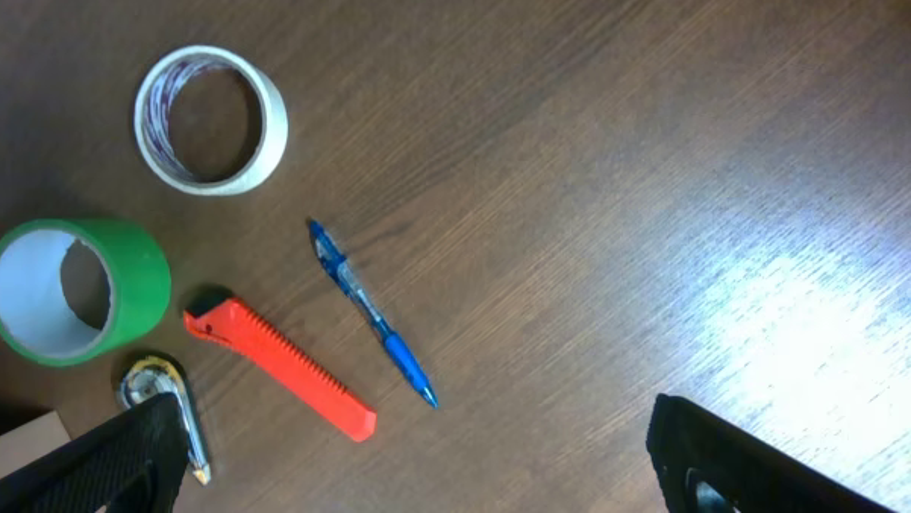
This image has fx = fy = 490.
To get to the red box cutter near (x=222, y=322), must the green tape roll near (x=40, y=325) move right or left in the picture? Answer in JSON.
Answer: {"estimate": "right"}
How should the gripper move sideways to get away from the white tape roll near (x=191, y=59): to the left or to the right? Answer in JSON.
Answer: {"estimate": "right"}
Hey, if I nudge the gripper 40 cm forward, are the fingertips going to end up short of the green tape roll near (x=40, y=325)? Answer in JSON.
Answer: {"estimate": false}
